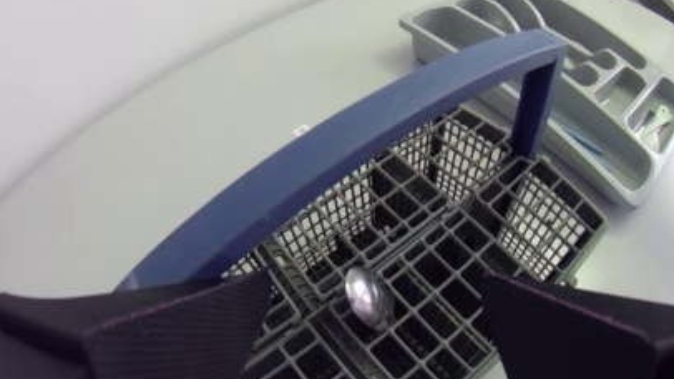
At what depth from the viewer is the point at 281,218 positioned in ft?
0.315

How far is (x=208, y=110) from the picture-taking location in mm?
460

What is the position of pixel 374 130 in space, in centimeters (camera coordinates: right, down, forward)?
(1.0, -1.6, 10.2)

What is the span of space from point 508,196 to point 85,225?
440 mm

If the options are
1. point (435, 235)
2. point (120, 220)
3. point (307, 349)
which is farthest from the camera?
point (120, 220)

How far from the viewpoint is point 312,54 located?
0.508 metres

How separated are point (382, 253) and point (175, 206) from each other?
10.79 inches

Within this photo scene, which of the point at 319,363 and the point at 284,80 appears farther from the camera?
the point at 284,80

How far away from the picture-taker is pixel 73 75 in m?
0.437

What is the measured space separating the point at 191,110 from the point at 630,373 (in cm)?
50.5

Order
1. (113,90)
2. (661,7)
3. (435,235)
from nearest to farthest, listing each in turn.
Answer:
1. (435,235)
2. (113,90)
3. (661,7)

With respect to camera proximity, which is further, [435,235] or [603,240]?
[603,240]

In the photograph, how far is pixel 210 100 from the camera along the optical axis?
0.472m

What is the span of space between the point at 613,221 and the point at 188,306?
0.381m

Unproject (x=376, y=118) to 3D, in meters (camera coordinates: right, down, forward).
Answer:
(0.011, -0.020, 0.105)

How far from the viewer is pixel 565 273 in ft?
0.539

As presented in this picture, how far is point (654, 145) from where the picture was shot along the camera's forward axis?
0.334m

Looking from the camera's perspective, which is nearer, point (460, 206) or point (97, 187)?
point (460, 206)

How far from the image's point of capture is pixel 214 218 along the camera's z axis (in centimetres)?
9.5

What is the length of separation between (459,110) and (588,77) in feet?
0.923

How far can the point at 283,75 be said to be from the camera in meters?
0.483

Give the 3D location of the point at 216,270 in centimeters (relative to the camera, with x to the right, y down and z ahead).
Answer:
(-3.1, 2.0, 9.1)

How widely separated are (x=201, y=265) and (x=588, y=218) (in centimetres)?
20.1
